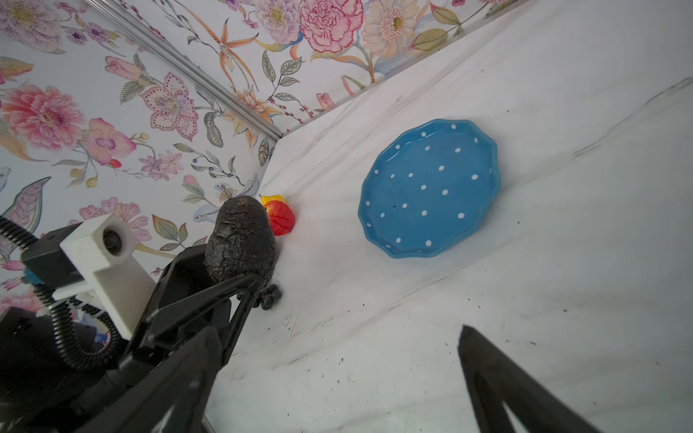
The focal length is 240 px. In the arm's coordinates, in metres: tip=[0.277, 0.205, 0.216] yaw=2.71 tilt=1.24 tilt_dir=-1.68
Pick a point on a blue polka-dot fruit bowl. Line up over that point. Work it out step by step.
Blue polka-dot fruit bowl: pixel (431, 184)
Going straight down, the gripper lands at: (494, 380)
Offset right in the image ≈ -0.002 m
Offset up in the image ≈ 0.205 m
Image right, in the arm's axes = (cos(yaw), sin(yaw)) = (cos(2.71), sin(2.71)) = (-0.908, 0.418)
Image up, in the arm's axes = (-sin(yaw), cos(yaw)) = (-0.418, -0.908)
Move = offset right * image right + offset up * image up = -0.002 * (-0.908, 0.418) + 0.205 * (-0.418, -0.908) = (-0.084, -0.187) m
Goal = tip + move = (0.277, 0.205) + (-0.084, -0.187) = (0.193, 0.018) m
Distance to move = sqrt((-0.084)^2 + (-0.187)^2) = 0.205 m
Already lined up (within 0.02 m)? 0.205 >= 0.02, so no
